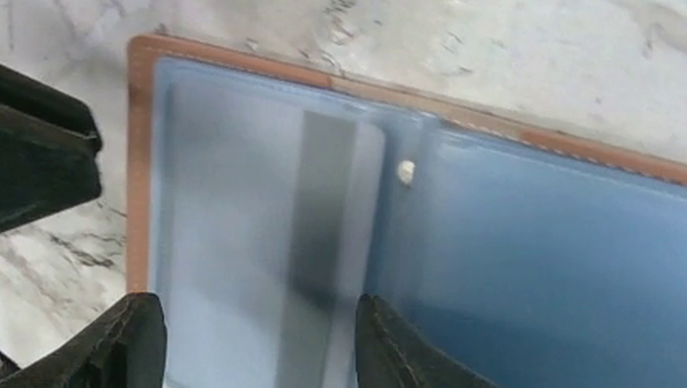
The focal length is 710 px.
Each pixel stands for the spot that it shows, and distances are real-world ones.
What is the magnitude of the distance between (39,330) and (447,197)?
0.172 m

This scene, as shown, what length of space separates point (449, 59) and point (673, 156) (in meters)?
0.044

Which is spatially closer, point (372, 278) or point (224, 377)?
point (372, 278)

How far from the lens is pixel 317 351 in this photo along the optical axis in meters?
0.174

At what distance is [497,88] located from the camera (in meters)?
0.139

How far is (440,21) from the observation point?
142 mm

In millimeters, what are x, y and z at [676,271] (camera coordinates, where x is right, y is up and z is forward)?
(58, -14, 128)

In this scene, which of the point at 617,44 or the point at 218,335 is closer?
the point at 617,44

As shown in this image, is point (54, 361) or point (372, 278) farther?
point (372, 278)

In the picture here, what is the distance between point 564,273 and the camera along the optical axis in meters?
0.137

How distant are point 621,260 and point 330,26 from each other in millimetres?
75

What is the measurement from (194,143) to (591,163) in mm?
96

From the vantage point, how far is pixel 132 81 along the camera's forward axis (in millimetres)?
188

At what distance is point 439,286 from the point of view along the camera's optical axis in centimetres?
15.1

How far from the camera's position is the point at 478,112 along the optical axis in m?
0.142

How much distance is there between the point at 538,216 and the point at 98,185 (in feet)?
0.289

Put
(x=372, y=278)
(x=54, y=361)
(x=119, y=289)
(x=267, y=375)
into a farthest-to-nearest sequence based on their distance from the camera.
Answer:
(x=119, y=289) → (x=267, y=375) → (x=372, y=278) → (x=54, y=361)

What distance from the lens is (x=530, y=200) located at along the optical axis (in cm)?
13.8

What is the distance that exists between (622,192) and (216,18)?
0.326 ft

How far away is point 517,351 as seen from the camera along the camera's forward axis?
145 mm

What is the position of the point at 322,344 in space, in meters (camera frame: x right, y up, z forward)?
(-0.005, -0.037, 0.172)

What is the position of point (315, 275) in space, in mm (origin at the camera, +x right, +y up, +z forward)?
(-7, -19, 168)

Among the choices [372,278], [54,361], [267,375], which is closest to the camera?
[54,361]
